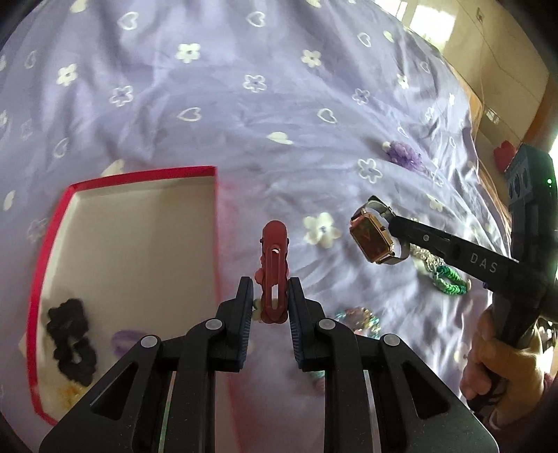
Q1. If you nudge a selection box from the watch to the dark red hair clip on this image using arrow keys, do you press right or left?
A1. left

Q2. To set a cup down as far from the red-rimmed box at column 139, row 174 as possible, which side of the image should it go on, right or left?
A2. right

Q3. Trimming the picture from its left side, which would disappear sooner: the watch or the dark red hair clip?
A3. the dark red hair clip

